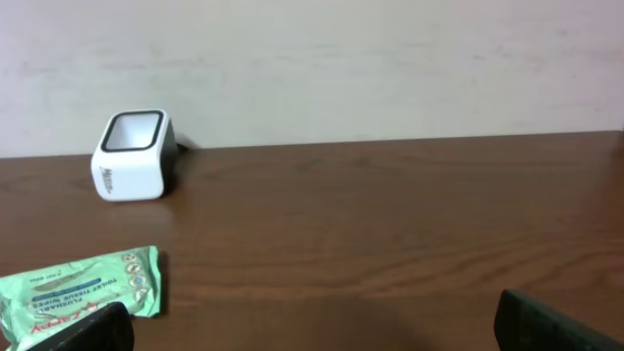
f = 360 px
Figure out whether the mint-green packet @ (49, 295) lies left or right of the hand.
Hmm, left.
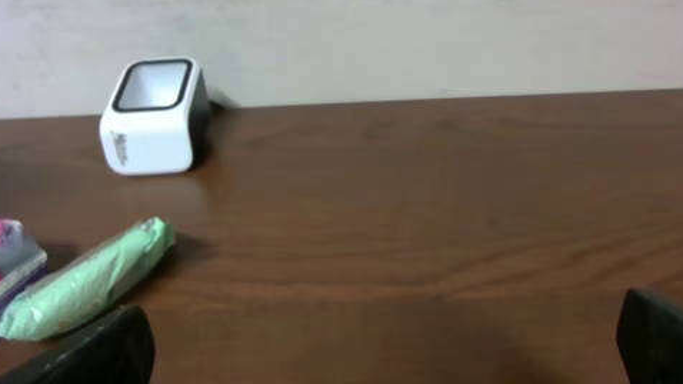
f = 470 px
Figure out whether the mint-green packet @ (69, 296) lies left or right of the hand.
Hmm, left.
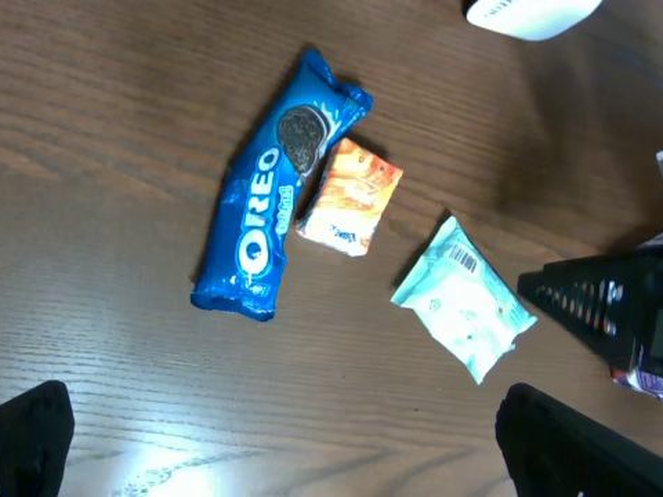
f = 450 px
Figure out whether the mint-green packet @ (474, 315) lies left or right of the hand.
Hmm, right.
